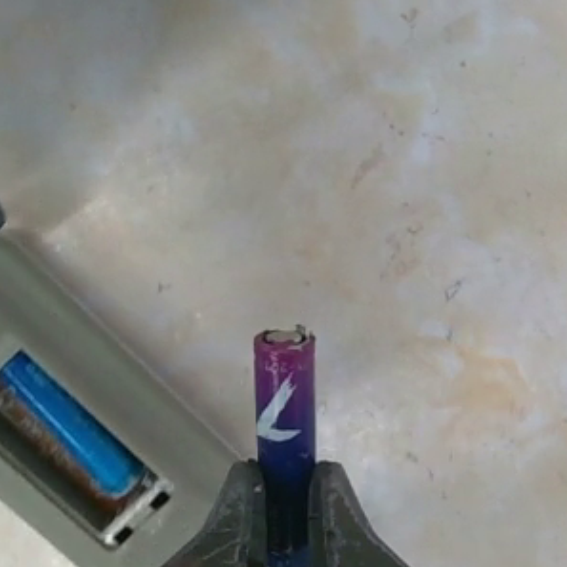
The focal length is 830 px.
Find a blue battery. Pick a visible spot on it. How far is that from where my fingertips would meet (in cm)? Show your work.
Where the fingertips would meet: at (295, 478), depth ≈ 14.9 cm
Blue battery: at (94, 449), depth ≈ 20.0 cm
Forward = object depth − fingertip depth = 20.0 − 14.9 = 5.1 cm
Right of the fingertips ≈ -5.0 cm
Down from the fingertips ≈ 0.0 cm
Distance = √(forward² + right² + down²) = √(5.1² + (-5.0)² + 0.0²) = 7.1 cm
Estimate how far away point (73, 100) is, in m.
0.20
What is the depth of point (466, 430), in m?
0.23
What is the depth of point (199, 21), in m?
0.20
